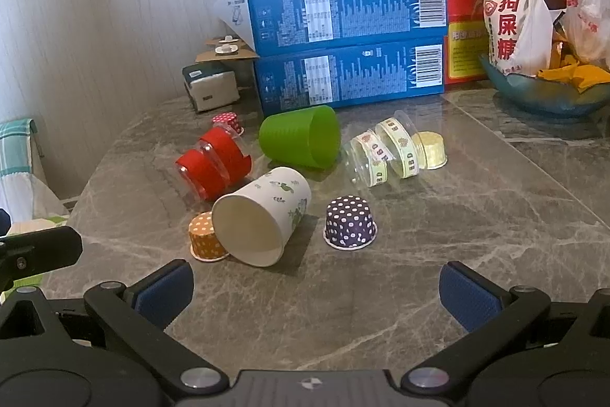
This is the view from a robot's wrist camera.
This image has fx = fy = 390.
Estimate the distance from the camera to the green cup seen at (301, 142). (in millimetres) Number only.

432

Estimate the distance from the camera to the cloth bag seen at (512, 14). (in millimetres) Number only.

467

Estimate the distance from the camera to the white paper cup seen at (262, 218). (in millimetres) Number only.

305

